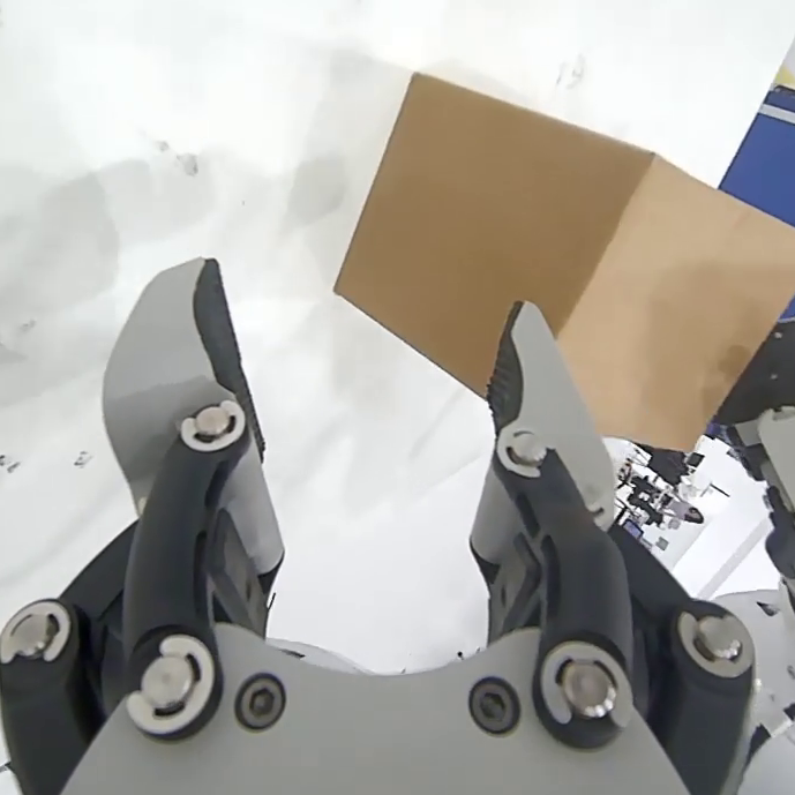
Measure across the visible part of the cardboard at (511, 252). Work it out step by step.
True size ≈ 14.0 cm
Opposite edges: (368, 199), (758, 345)
Size in the image = √((758 − 368)² + (345 − 199)²) = 416 px
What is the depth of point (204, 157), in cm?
13.9
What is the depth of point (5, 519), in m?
0.149
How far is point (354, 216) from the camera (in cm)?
19.2
